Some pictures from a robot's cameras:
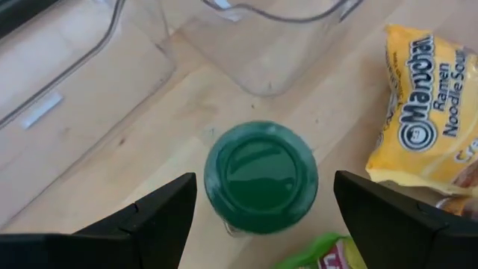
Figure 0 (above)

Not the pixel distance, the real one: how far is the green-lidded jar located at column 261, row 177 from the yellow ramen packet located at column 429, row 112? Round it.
15 centimeters.
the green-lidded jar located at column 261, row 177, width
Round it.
4 centimeters.
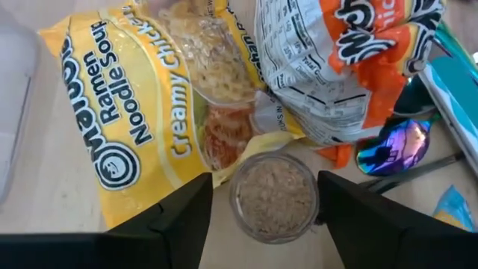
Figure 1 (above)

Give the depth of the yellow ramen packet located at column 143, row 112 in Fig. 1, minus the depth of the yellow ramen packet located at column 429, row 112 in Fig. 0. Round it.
-5 centimeters.
